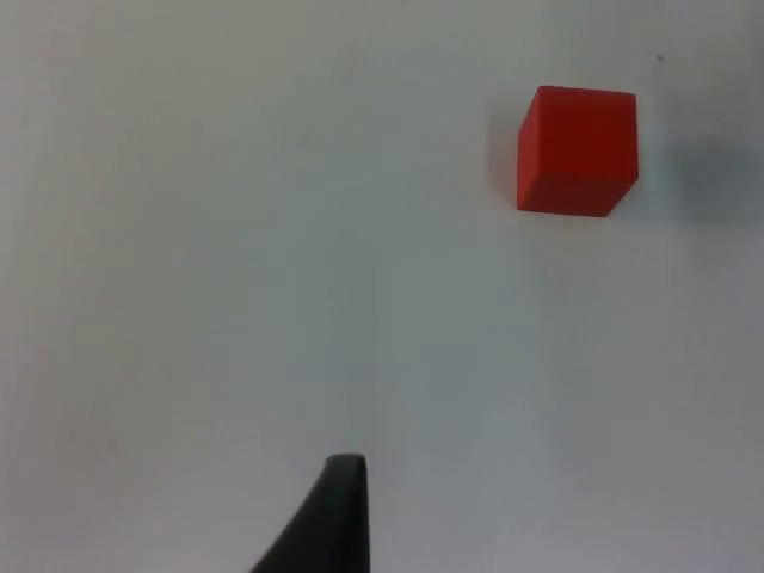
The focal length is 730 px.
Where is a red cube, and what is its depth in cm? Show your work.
Pixel: (577, 146)
Edge pixels: (574, 213), (583, 90)
Apparent span = √((583 − 574)² + (213 − 90)²) = 123 px
Actual span ≈ 6.2 cm
Depth = focal length × actual span ÷ apparent span = 730 × 6.2 ÷ 123 = 36.8 cm
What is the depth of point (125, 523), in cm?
33.6
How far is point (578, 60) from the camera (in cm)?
42.5
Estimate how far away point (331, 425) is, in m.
0.354
